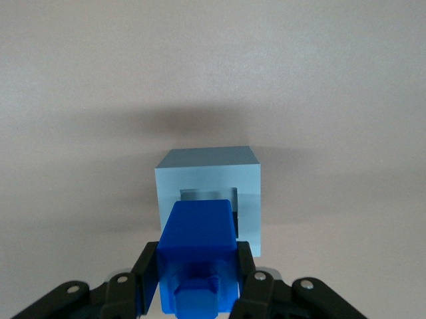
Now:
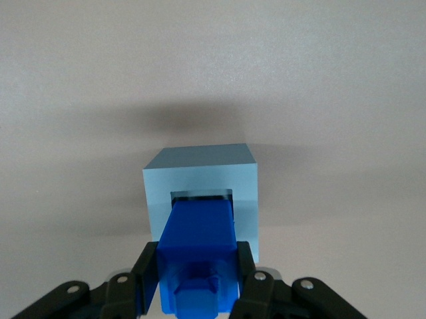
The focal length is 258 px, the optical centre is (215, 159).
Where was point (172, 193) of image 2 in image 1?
[181, 190]
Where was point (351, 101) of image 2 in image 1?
[347, 107]
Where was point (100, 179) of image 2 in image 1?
[110, 178]
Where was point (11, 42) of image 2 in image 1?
[31, 49]
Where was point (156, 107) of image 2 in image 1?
[165, 111]
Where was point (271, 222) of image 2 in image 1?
[271, 221]
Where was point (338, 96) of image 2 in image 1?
[335, 102]
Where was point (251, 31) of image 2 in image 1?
[255, 41]
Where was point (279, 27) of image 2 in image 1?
[281, 38]
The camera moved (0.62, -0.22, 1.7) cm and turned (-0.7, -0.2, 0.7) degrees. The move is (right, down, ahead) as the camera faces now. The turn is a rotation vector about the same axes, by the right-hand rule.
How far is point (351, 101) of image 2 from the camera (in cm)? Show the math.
Match in image 1: (347, 107)
Lens distortion: small
Corrected for the turn = (347, 107) rotated by (0.7, 0.2, -0.7) degrees = (348, 102)
Disparity in x = 348 - 351 = -3 px, too small to triangulate
Estimated depth ~ 26.2 cm
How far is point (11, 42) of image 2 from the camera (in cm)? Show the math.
Match in image 1: (31, 49)
Lens distortion: small
Corrected for the turn = (31, 49) rotated by (0.7, 0.2, -0.7) degrees = (30, 48)
Disparity in x = 30 - 11 = 19 px
Pixels from centre = 30 - 215 = -185 px
Depth = (focal length * move right - pixels from centre * move ahead) / disparity = (258 * 0.62 - (-185) * 1.7) / 19 = (159.96 - (-314.5)) / 19 = 474.46 / 19 = 25.0 cm
